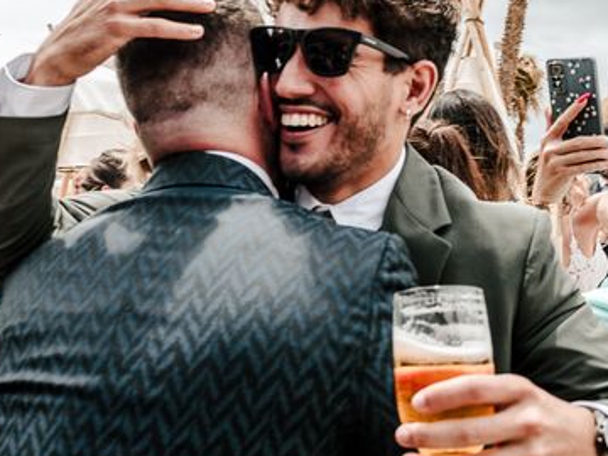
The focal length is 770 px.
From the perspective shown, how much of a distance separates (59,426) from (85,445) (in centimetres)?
6

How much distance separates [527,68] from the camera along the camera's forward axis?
20759 mm

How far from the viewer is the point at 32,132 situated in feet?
4.89

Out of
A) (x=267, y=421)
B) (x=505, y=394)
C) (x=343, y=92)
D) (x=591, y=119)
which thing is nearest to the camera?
(x=505, y=394)

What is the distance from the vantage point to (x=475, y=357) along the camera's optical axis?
41.3 inches

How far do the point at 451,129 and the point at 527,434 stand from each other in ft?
6.84

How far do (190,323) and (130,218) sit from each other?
0.87 feet

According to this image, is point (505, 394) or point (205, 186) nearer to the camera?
point (505, 394)

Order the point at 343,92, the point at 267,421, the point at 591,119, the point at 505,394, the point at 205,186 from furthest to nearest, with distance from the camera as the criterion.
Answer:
the point at 591,119 → the point at 343,92 → the point at 205,186 → the point at 267,421 → the point at 505,394

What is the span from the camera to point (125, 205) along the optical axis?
1376 mm

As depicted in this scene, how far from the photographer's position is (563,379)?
4.68ft

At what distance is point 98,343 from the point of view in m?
1.21

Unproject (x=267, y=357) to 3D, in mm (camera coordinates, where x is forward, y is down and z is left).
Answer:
(1137, 189, 52)

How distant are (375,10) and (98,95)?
466cm

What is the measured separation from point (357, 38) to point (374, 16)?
0.09 metres

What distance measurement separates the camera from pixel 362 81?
171 cm

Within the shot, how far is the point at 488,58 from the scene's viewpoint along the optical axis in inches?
239

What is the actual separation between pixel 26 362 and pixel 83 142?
6.82 m

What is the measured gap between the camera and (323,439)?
1.14m

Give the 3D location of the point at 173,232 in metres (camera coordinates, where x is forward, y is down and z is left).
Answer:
(1.28, 0.01, 0.21)

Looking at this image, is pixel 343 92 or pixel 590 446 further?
pixel 343 92

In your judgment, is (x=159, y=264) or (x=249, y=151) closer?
(x=159, y=264)

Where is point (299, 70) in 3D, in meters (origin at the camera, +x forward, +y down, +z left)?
(1.65, -0.34, 0.01)
